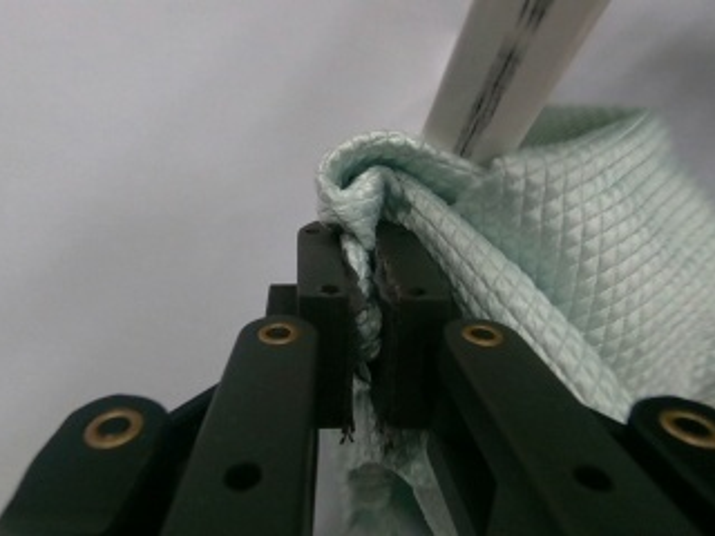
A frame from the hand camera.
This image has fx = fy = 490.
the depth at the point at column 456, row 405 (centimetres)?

7.2 cm

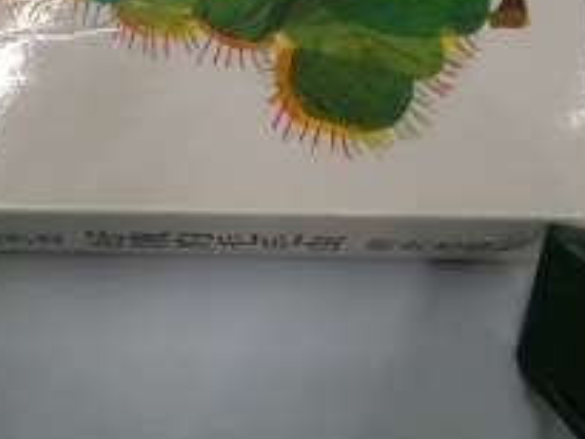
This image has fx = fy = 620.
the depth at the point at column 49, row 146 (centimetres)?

8.6 cm

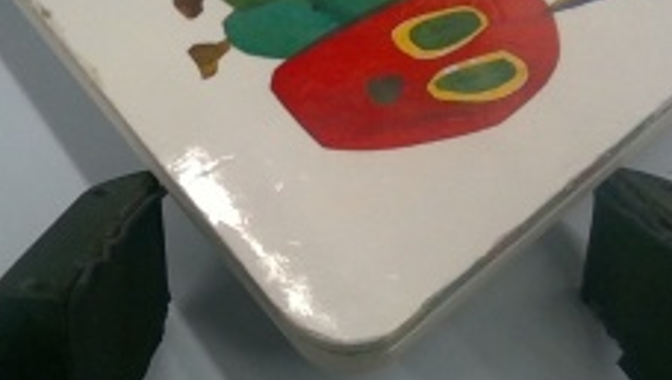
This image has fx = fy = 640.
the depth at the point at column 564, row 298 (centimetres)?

10.5 cm

